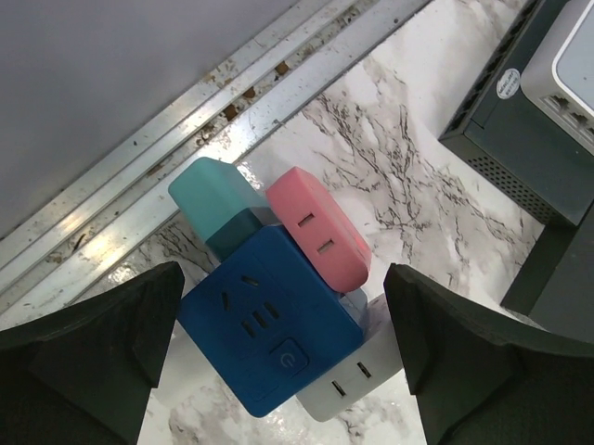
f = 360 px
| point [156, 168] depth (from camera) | 21.8 centimeters |
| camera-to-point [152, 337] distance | 12.4 centimeters |
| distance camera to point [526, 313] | 22.7 centimeters |
